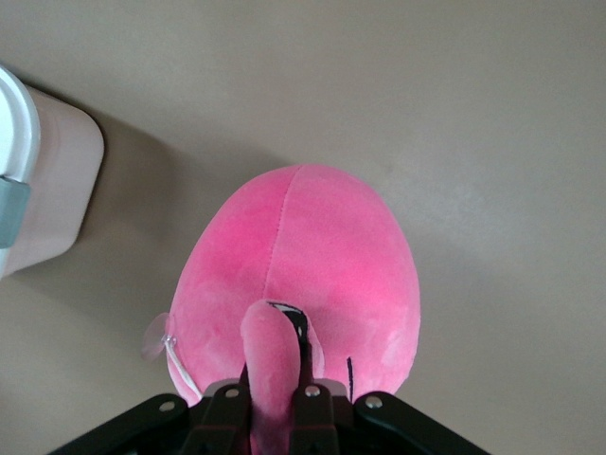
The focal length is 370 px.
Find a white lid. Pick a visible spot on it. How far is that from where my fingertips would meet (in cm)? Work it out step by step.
Where the fingertips would meet: at (281, 362), depth ≈ 16.4 cm
White lid: at (20, 123), depth ≈ 30.9 cm
Ahead = object depth - fingertip depth = 30.9 - 16.4 = 14.5 cm
Right of the fingertips ≈ -23.2 cm
Down from the fingertips ≈ -14.9 cm
Total distance = sqrt(ahead^2 + right^2 + down^2) = sqrt(14.5^2 + (-23.2)^2 + (-14.9)^2) = 31.2 cm
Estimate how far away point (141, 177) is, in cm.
45.8
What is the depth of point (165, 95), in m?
0.440
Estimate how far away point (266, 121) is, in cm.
42.9
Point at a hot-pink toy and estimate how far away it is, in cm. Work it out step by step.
Position in the image: (306, 237)
Opposite edges: (169, 371), (405, 240)
Span in the image = sqrt((405 - 169)^2 + (371 - 240)^2) = 270 px
True span ≈ 14.2 cm
Depth = focal length * true span / span in the image = 370 * 14.2 / 270 = 19.5 cm
